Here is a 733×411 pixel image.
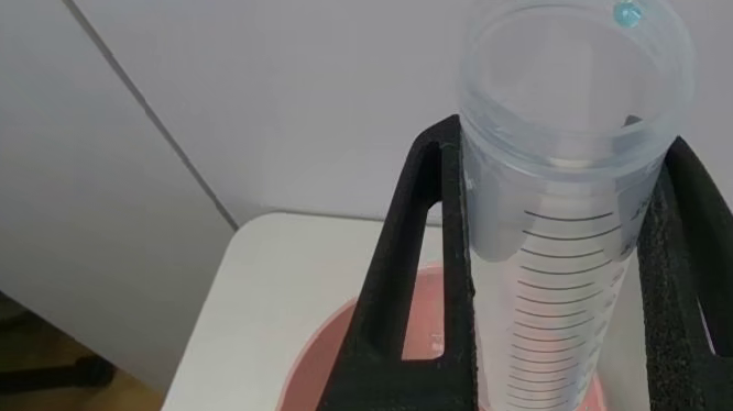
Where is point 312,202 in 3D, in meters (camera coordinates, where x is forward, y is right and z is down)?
(0.468, -0.032, -0.002)

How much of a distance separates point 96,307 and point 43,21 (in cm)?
45.9

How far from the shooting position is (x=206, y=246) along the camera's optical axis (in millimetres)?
571

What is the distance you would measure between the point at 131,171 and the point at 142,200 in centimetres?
3.9

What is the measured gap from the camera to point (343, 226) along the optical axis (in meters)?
0.475

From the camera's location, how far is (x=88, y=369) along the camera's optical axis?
129.3cm

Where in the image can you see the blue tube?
(562, 214)

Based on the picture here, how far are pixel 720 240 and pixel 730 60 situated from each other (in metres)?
0.222

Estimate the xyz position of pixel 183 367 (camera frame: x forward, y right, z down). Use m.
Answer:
(0.453, -0.105, 0.096)

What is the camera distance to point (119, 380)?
1313 millimetres

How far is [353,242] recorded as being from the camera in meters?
0.468

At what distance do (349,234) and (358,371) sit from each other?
15.38 inches

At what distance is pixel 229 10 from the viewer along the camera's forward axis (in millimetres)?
327

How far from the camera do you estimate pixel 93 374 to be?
4.243ft

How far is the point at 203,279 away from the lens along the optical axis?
636mm
